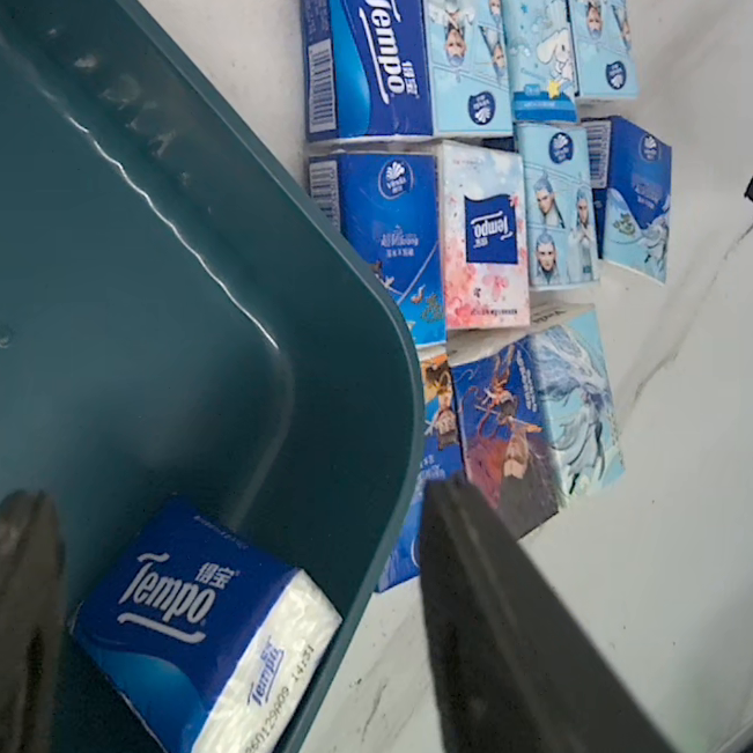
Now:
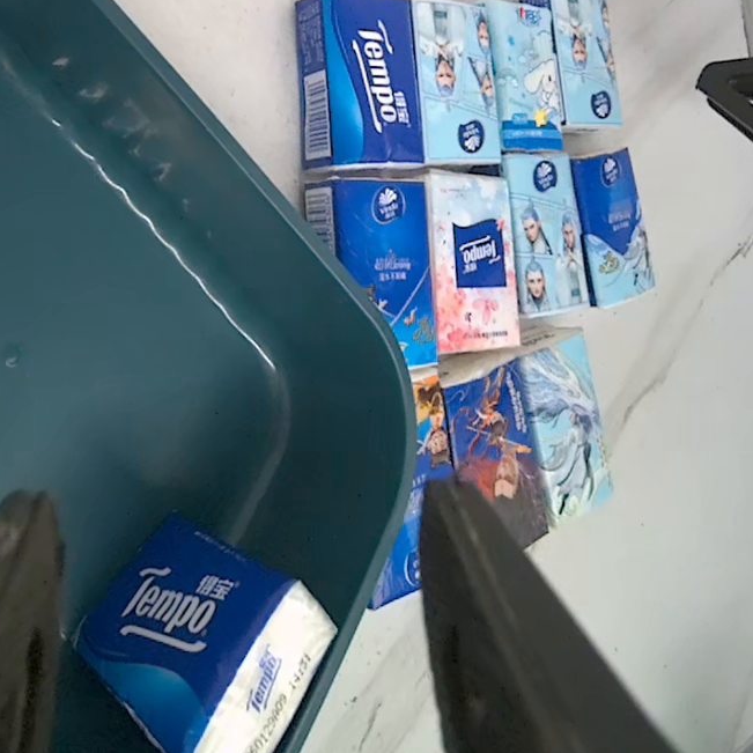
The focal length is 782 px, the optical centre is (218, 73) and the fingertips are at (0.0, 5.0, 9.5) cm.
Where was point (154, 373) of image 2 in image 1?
[151, 354]
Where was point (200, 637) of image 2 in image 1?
[200, 627]
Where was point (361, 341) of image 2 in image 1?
[368, 322]
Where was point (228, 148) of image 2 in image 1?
[230, 123]
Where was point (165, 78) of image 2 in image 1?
[164, 50]
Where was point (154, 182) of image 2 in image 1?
[152, 156]
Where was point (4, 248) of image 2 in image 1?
out of view
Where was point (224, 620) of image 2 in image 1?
[225, 610]
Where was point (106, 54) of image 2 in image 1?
[102, 25]
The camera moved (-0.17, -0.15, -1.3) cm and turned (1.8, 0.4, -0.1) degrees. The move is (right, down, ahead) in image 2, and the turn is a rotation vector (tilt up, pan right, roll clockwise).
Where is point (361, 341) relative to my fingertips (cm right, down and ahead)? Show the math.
Match in image 1: (368, 322)
Lens distortion: small
Corrected for the turn = (368, 322) rotated by (-1.8, -0.4, 0.1) degrees = (363, 349)
Shift in y = 349 - 341 = 8 px, too small to triangulate
Depth by eye ~ 27.1 cm
Right of the camera ~ 4.9 cm
Down from the camera ~ 8.7 cm
Offset = (right, down, depth) - fingertips = (4.9, 8.7, 27.1) - (0.0, 5.0, 9.5) = (4.9, 3.7, 17.6) cm
Is that point where the fingertips would close? no
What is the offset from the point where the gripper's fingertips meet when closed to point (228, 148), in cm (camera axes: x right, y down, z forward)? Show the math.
Match in image 1: (230, 123)
Lens distortion: small
Corrected for the turn = (230, 123) rotated by (-1.8, -0.4, 0.1) degrees = (224, 148)
Shift in x = 224 - 228 = -4 px, too small to triangulate
Depth by eye ~ 24.7 cm
Right of the camera ~ 0.3 cm
Down from the camera ~ 2.2 cm
Offset = (right, down, depth) - fingertips = (0.3, 2.2, 24.7) - (0.0, 5.0, 9.5) = (0.3, -2.8, 15.2) cm
Is that point where the fingertips would close? no
